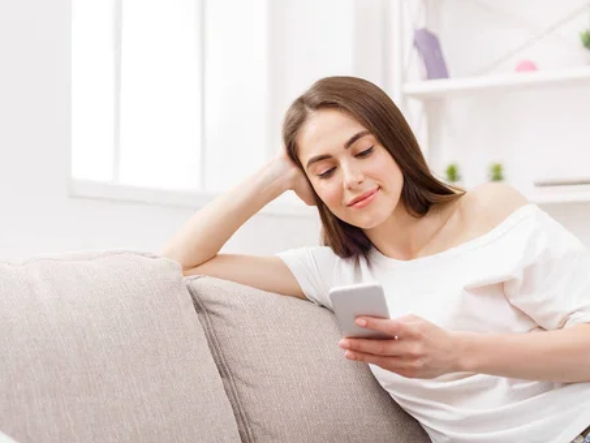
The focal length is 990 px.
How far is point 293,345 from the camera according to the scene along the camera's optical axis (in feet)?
5.94

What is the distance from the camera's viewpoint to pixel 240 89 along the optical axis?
139 inches

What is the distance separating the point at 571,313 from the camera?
170 centimetres

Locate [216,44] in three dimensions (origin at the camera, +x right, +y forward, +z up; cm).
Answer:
(-27, 346, 62)

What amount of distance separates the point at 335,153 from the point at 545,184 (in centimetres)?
179

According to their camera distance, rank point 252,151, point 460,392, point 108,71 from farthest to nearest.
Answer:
point 252,151 > point 108,71 > point 460,392

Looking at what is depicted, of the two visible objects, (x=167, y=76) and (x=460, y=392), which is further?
(x=167, y=76)

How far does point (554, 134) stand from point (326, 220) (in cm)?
189

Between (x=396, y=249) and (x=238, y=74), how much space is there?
174 centimetres

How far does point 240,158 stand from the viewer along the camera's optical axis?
11.5 ft

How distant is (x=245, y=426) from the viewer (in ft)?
5.61

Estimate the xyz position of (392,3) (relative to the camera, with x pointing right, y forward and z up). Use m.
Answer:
(0.35, 3.59, 0.79)

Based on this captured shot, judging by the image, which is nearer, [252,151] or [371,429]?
[371,429]

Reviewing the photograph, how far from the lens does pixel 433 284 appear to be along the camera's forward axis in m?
1.83

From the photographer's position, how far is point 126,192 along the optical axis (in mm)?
2665

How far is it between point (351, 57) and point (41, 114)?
1.48 m

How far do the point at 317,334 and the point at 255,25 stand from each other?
1.93 metres

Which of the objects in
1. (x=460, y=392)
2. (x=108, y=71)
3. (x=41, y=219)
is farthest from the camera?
(x=108, y=71)

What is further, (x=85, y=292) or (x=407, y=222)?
(x=407, y=222)

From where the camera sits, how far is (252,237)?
3.18 meters

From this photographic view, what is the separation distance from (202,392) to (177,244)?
0.48 m

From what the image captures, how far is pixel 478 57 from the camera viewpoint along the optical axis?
378cm

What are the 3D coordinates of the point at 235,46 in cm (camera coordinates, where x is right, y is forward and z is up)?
(-21, 352, 63)
